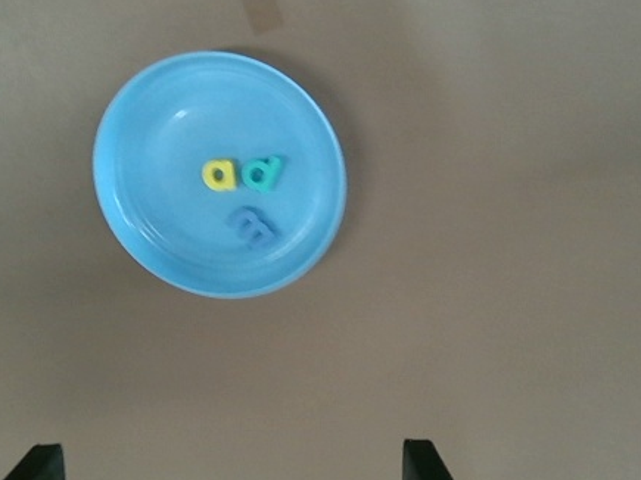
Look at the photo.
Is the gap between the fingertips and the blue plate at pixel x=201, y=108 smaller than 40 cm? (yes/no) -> Yes.
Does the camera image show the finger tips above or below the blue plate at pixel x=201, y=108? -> Below.
